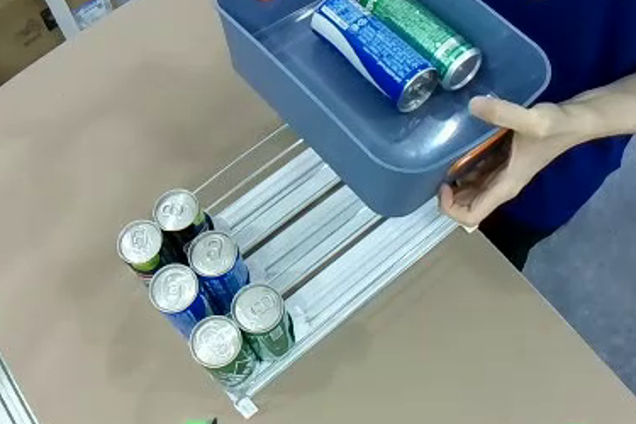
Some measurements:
(1) Suppose the blue-grey bin at pixel [419, 146] gets bumped rightward in the photo. Does that move it toward the centre? Return JSON.
Solution: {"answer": "no"}
(2) To reach the blue-grey bin at pixel [419, 146] from the image centre, should the gripper move towards or away from the image's left edge? Return JSON.
Solution: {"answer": "away from"}
